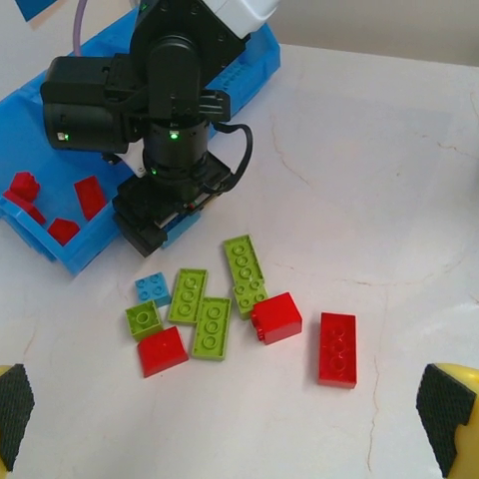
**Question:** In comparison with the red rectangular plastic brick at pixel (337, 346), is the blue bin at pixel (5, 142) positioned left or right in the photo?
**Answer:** left

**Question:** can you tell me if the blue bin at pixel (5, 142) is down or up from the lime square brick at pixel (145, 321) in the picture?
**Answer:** up

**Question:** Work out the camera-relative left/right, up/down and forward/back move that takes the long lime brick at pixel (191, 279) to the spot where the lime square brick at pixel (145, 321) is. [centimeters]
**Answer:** 4.7 left; 4.2 down; 2.4 back

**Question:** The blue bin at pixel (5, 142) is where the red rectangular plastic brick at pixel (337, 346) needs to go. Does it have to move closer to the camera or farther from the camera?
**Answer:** farther

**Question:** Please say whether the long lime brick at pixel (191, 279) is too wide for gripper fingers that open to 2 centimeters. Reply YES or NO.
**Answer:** YES

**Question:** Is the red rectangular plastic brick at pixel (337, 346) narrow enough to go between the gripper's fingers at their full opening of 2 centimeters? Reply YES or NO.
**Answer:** NO

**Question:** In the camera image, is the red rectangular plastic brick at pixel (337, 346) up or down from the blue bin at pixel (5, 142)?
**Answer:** down

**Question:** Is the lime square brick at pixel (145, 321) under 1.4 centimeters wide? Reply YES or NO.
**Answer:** NO

